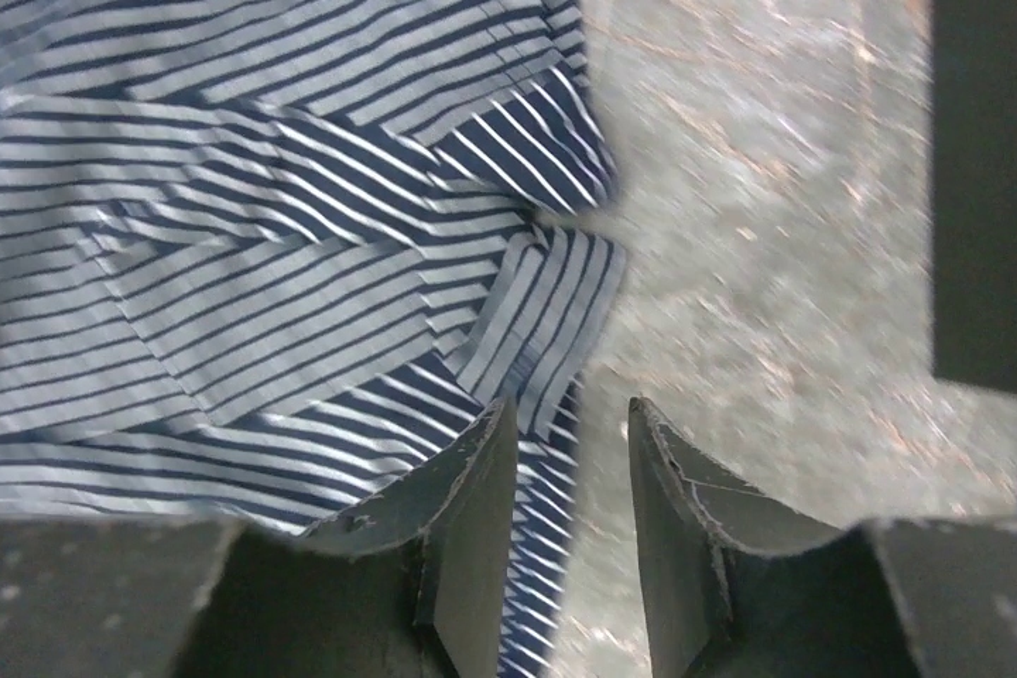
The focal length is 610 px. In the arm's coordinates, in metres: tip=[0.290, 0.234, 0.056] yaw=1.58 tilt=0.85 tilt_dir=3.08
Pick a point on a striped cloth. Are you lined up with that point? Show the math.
Striped cloth: at (280, 281)
Where the gripper would land if it went straight down: (563, 388)
Offset right in the image ~ -0.088 m
Offset up in the image ~ 0.034 m
Image right, in the arm's axes = (cos(yaw), sin(yaw)) = (cos(1.58), sin(1.58)) = (-0.009, 1.000)
Image up, in the arm's axes = (-sin(yaw), cos(yaw)) = (-1.000, -0.009)
Move = offset right * image right + offset up * image up = -0.088 * (-0.009, 1.000) + 0.034 * (-1.000, -0.009) = (-0.033, -0.088) m
New position = tip + move = (0.290, 0.234) + (-0.033, -0.088) = (0.257, 0.146) m
Length of the move = sqrt((-0.033)**2 + (-0.088)**2) = 0.094 m
Lined up (within 0.02 m)? 0.094 >= 0.02, so no
